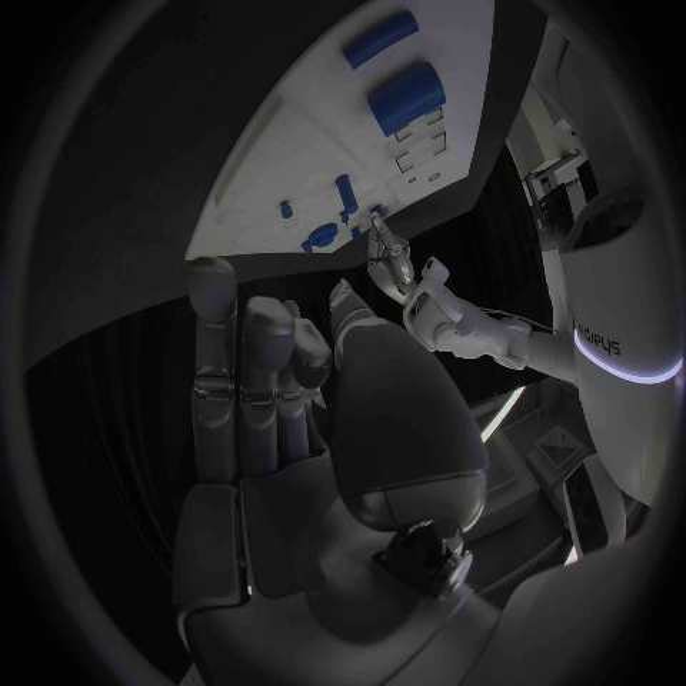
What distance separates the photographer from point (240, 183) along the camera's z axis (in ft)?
0.449

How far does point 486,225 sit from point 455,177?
1161 mm

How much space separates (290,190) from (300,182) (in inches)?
0.58

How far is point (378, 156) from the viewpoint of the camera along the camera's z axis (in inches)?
7.60

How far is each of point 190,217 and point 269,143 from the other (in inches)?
4.77

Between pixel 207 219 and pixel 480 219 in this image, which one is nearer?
pixel 207 219

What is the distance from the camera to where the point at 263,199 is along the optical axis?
0.573 ft

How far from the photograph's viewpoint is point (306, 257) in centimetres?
48.3

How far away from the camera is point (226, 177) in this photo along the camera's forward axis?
0.432ft

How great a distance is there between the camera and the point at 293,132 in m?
0.113

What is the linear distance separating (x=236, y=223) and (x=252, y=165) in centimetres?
10.1

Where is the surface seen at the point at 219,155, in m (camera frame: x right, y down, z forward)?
(-0.102, -0.129, 0.116)

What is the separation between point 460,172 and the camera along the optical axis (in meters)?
0.270

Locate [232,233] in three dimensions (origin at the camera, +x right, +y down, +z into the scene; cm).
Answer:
(-14.4, -11.8, 22.2)

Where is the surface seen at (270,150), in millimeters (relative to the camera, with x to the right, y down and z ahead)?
(-55, -124, 120)

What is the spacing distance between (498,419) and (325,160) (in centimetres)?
208.8

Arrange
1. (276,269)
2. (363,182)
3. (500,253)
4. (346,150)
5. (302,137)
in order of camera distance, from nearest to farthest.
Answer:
(302,137)
(346,150)
(363,182)
(276,269)
(500,253)

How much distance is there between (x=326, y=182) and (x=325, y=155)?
44 millimetres

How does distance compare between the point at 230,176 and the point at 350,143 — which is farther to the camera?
the point at 350,143

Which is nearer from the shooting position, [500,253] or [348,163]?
[348,163]

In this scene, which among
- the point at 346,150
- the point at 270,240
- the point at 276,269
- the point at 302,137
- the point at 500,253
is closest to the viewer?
the point at 302,137

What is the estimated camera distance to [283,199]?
0.629 feet

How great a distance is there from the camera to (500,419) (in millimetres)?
1376
